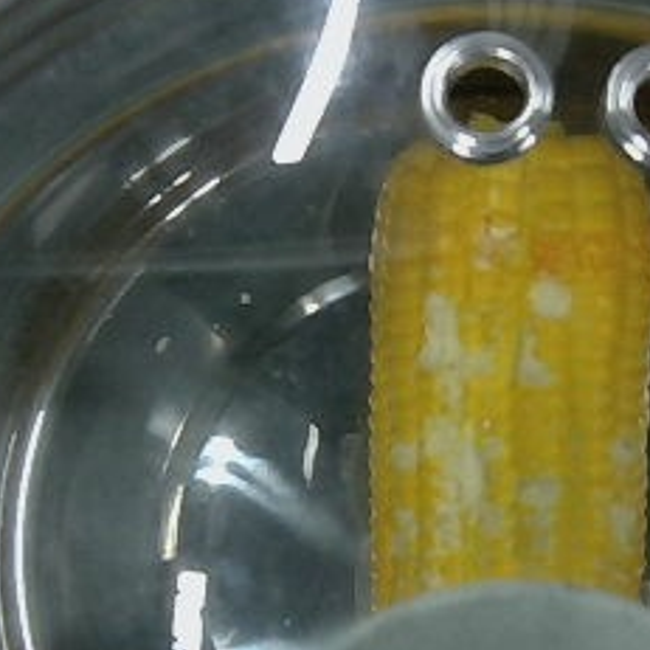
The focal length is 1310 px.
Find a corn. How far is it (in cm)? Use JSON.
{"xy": [516, 279], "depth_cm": 21.2}
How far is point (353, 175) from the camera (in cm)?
23.3
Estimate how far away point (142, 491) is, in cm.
26.6
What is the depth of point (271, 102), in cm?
20.4
